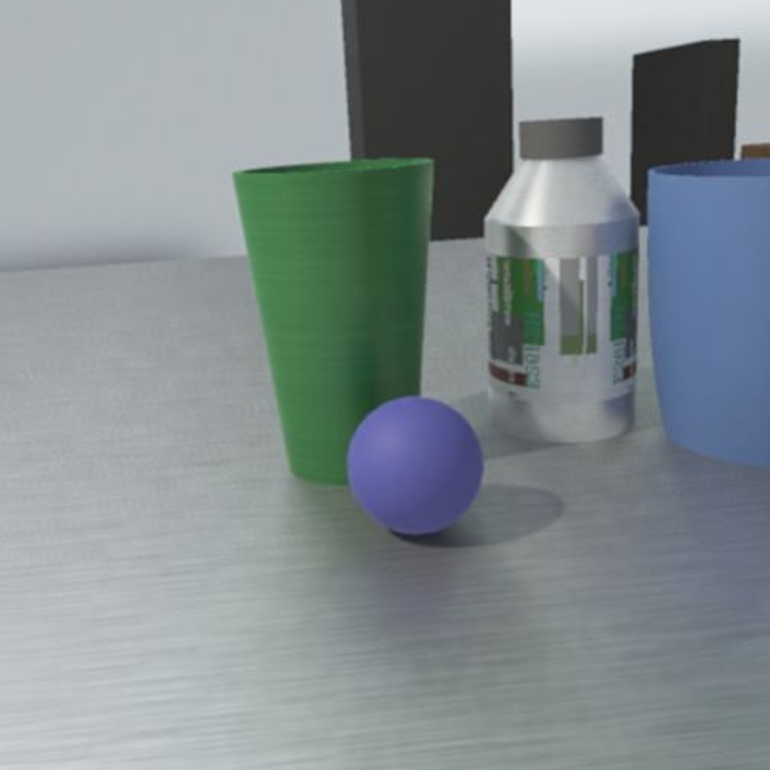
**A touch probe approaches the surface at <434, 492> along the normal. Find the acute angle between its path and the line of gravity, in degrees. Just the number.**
88

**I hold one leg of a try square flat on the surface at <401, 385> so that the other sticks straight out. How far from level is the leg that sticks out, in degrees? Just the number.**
6

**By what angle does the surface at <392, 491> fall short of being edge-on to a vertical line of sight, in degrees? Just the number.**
0

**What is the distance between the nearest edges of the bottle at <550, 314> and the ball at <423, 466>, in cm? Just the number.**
6.2

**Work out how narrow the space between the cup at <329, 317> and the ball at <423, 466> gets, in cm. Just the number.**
1.6

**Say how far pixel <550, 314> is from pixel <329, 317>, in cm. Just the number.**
8.5

